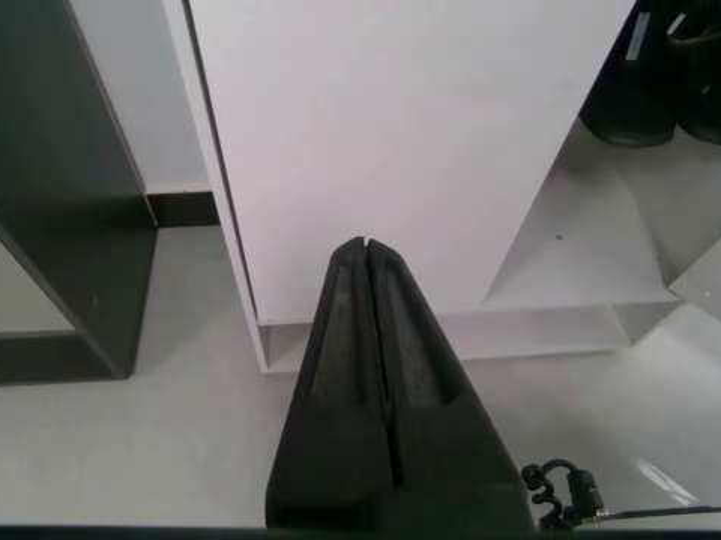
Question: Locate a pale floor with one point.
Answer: [193, 449]

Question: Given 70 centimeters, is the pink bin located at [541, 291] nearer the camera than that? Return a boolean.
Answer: No pink bin in view, so I can't say.

